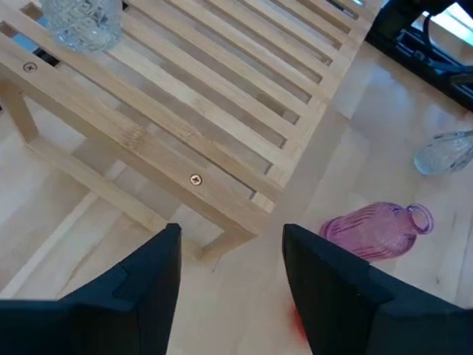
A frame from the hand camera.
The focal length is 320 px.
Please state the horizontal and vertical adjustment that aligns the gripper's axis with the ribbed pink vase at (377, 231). 0.174m to the right and 0.108m down
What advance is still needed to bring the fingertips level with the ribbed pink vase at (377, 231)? 0.199m
